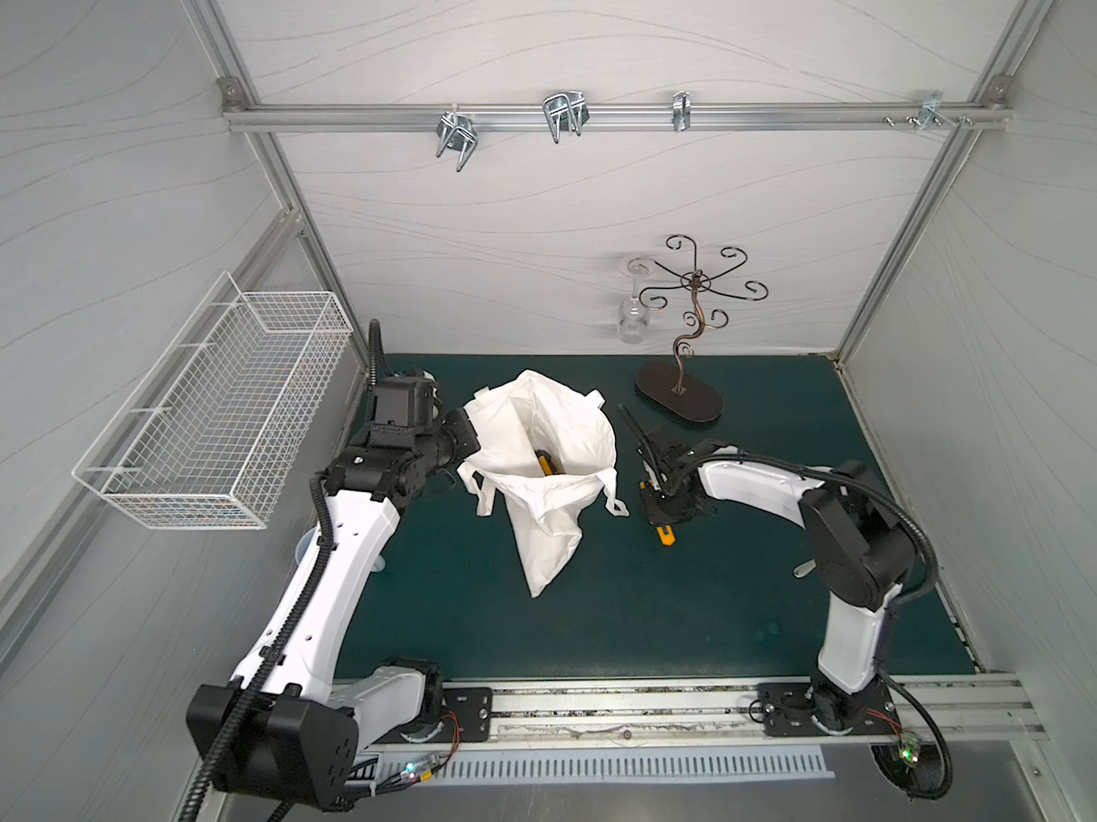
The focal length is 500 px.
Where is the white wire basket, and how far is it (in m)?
(212, 437), 0.695 m
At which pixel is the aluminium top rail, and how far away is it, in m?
(914, 115), 0.804 m
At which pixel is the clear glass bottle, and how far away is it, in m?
(633, 318), 1.016 m
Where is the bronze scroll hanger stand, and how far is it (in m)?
(661, 384), 1.162 m
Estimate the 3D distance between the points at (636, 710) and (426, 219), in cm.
95.1
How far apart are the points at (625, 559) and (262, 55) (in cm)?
101.3
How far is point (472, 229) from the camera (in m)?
1.012
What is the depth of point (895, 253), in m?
1.031
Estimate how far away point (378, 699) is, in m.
0.539
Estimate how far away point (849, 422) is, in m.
1.151
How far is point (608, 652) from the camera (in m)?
0.807
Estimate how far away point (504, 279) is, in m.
1.118
